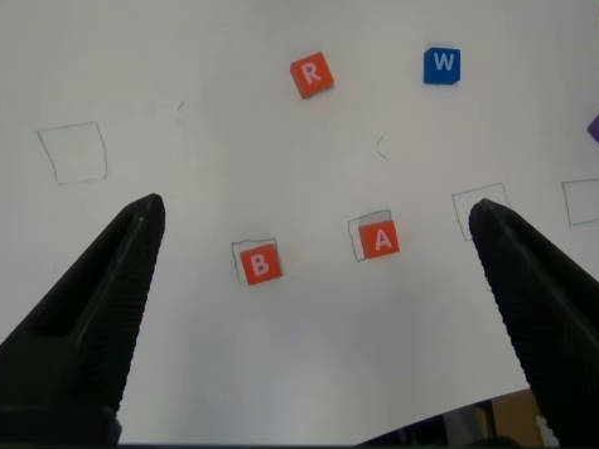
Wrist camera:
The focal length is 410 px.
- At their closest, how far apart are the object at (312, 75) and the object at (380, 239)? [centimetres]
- 12.6 cm
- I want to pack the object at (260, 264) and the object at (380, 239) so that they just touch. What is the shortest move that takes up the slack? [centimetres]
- 7.8 cm
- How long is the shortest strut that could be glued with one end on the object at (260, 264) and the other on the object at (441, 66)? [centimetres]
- 21.2 cm
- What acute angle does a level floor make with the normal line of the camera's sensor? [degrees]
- 80 degrees
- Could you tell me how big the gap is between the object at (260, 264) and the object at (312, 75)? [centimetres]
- 13.7 cm
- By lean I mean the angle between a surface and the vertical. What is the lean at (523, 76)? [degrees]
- 90 degrees
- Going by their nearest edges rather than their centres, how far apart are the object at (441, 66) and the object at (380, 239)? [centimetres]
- 13.7 cm
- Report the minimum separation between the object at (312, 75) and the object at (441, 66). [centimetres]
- 9.1 cm
